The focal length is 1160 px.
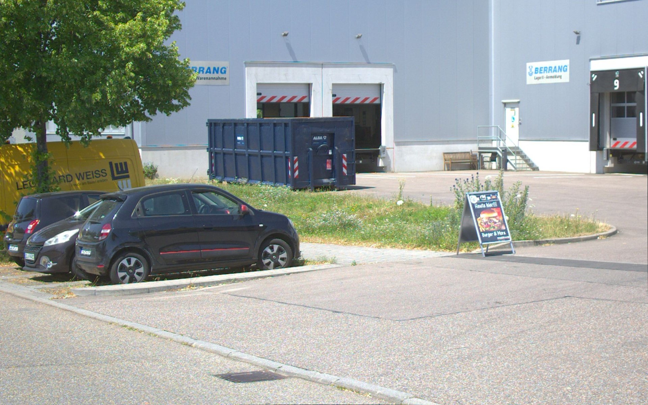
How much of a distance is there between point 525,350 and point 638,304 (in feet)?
9.40

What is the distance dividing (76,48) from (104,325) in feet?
36.2

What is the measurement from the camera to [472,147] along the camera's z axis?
56172 mm

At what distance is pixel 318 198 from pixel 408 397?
85.6ft

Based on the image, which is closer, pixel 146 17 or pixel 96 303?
pixel 96 303

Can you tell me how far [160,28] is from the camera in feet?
76.9

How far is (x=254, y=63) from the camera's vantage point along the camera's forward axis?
165ft

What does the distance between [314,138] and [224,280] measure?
2140cm

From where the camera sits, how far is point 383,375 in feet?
30.5

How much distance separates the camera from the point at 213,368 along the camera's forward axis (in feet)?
33.8

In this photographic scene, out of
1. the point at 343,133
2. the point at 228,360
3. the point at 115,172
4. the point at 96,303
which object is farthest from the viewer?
the point at 343,133

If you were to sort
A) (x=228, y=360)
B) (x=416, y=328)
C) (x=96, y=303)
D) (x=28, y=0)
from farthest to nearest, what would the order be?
(x=28, y=0), (x=96, y=303), (x=416, y=328), (x=228, y=360)

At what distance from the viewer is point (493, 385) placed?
8.64m

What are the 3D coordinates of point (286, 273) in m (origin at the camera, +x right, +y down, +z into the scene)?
(-0.55, 1.15, 17.86)

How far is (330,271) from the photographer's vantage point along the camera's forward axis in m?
17.9

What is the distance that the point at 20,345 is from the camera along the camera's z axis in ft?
39.3

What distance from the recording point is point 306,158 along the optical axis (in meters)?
38.4

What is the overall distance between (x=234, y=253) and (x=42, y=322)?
4681 millimetres

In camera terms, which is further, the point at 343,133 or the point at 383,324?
the point at 343,133

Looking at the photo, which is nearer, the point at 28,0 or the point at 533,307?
the point at 533,307

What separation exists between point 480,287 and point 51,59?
39.2 feet

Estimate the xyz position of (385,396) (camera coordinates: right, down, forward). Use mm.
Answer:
(470, 1460, 8588)

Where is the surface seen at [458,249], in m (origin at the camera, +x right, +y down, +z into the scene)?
(2.41, 0.90, 20.41)
